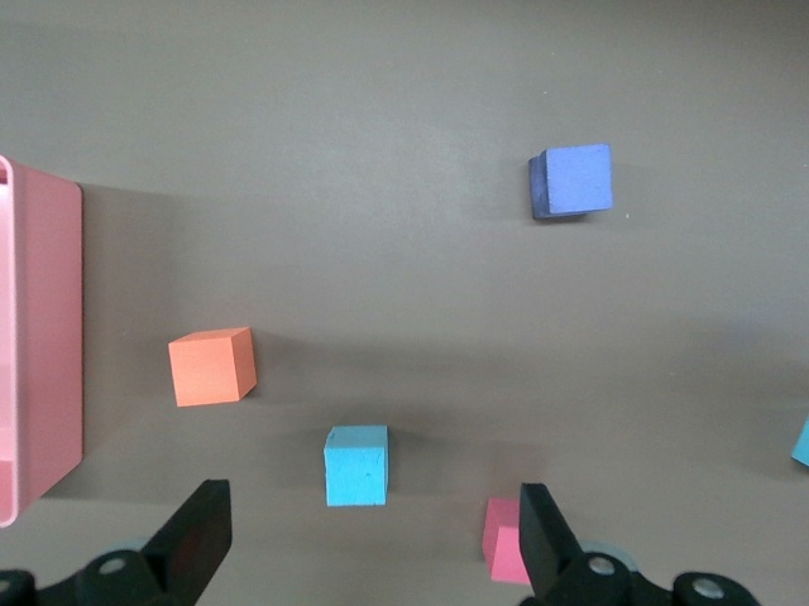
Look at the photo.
In the picture, would the resting block at (501, 530) be moved right or left to get to the blue block at (355, 453)?
=> left
In the photo, which way is toward the resting block at (501, 530) for the gripper, vertically speaking?
=> down
